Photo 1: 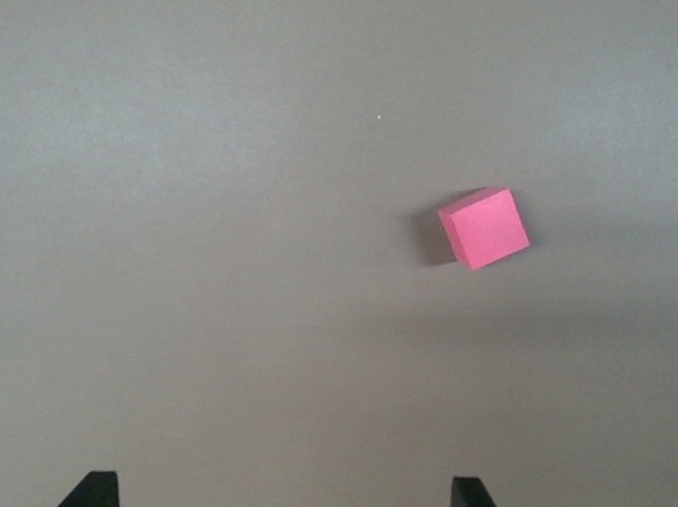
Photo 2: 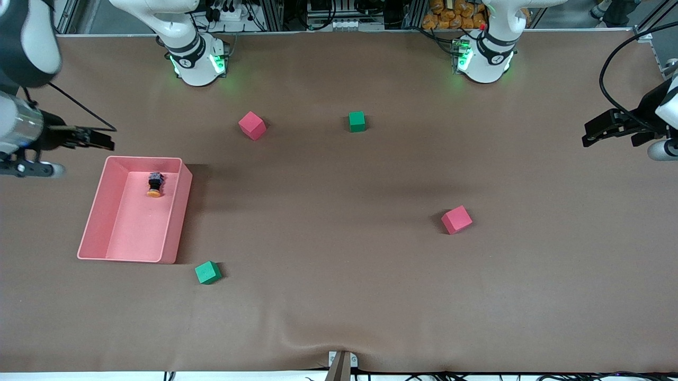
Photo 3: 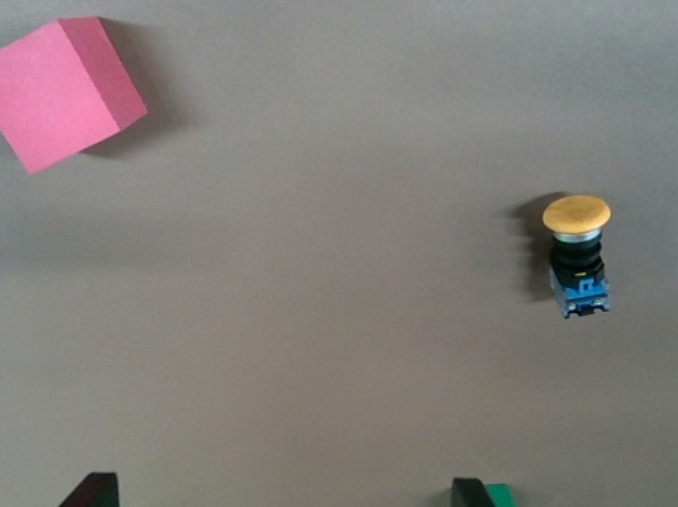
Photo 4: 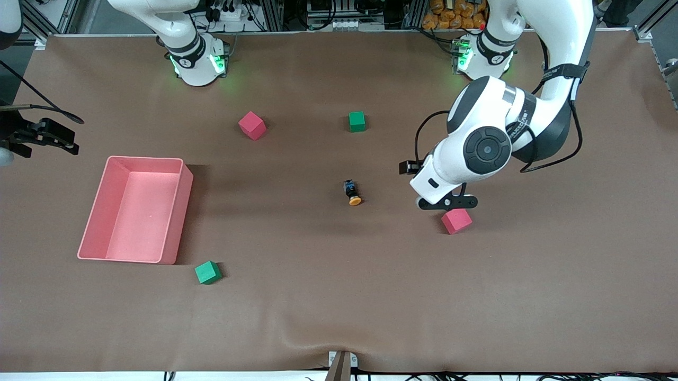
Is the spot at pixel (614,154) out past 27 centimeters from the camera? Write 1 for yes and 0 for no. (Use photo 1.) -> 1
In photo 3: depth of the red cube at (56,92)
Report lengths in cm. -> 29.0 centimeters
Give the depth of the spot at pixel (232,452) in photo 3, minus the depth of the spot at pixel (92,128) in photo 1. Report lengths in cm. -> -11.1 centimeters
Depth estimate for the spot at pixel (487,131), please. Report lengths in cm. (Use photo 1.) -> 58.7 centimeters
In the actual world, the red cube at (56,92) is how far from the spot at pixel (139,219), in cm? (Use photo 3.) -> 10.9 centimeters
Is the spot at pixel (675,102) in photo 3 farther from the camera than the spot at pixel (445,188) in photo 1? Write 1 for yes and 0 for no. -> 0
